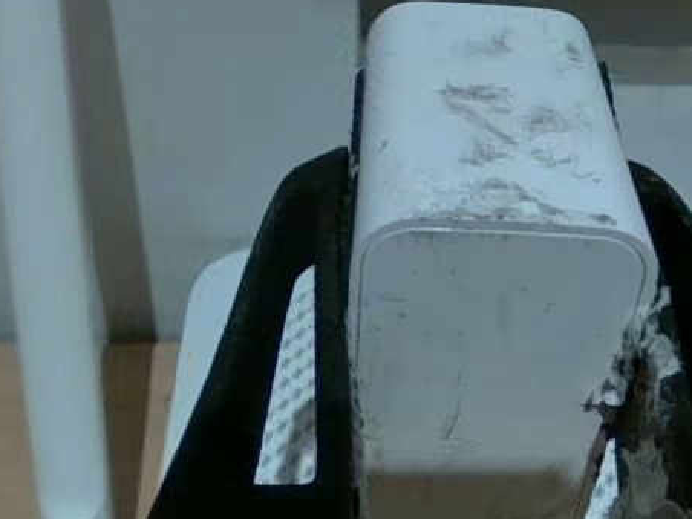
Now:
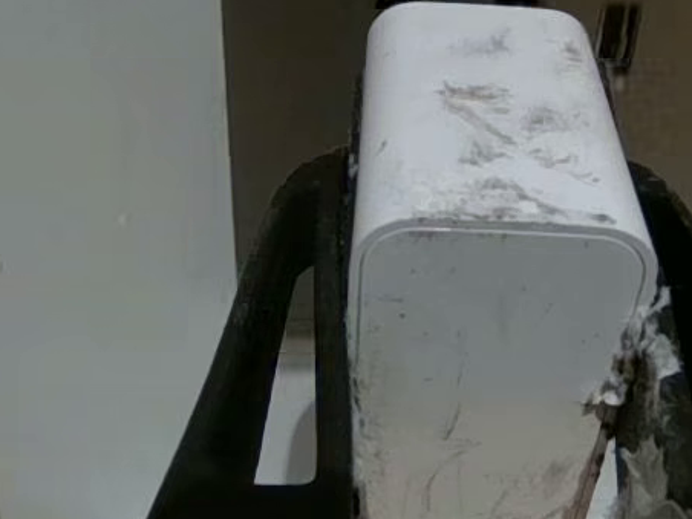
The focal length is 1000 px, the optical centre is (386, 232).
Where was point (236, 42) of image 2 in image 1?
out of view
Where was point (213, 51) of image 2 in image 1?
out of view
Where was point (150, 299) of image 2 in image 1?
[283, 13]
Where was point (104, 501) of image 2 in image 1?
[232, 205]
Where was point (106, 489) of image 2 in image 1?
[234, 193]
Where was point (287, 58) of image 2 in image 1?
out of view
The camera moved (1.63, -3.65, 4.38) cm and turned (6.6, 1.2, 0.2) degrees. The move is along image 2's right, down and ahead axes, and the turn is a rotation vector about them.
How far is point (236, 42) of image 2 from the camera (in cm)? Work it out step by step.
In image 1: out of view, so can't triangulate
Estimated depth: about 15.2 cm
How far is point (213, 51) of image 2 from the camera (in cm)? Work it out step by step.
In image 1: out of view, so can't triangulate
Estimated depth: about 16.3 cm
